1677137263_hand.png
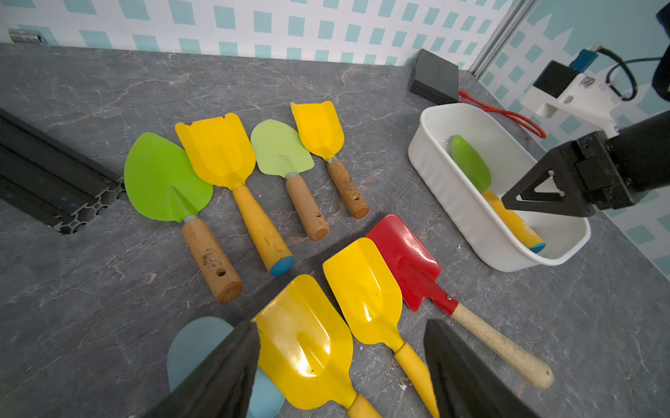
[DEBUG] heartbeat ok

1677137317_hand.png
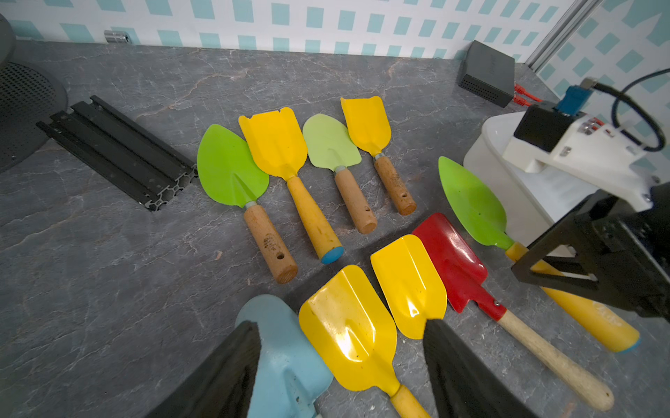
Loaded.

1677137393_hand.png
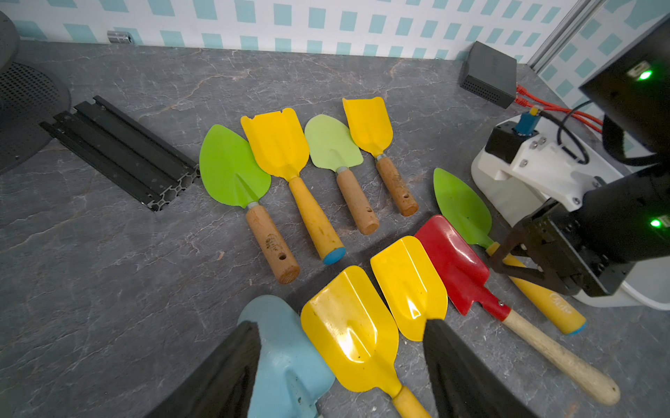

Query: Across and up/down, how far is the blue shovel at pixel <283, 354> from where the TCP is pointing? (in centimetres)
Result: 4.6 cm to the left / 10.7 cm down
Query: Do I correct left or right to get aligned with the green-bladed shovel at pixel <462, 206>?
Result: Right
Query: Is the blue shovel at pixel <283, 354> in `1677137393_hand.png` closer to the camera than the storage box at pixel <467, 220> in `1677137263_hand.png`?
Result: Yes
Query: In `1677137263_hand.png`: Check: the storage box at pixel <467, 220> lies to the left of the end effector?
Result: No
